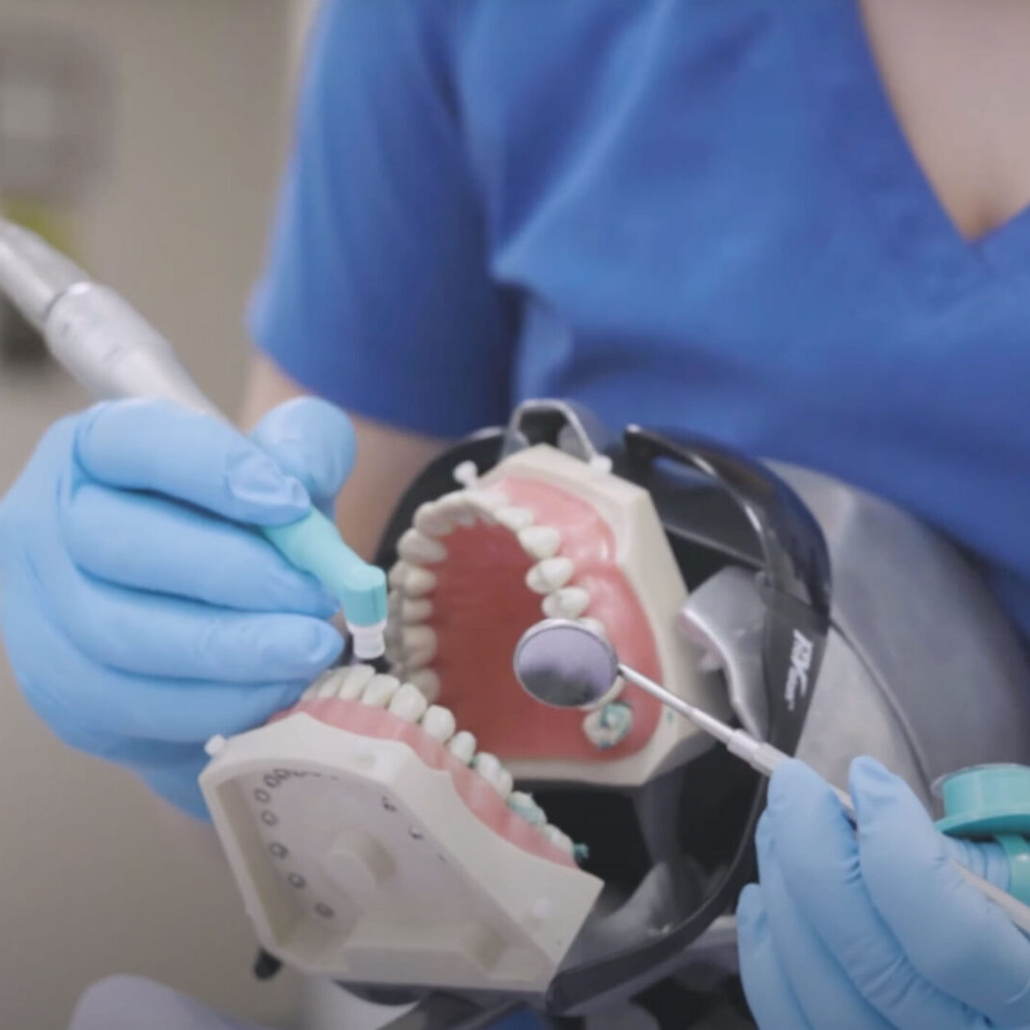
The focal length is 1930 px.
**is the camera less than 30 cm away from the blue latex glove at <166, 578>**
No

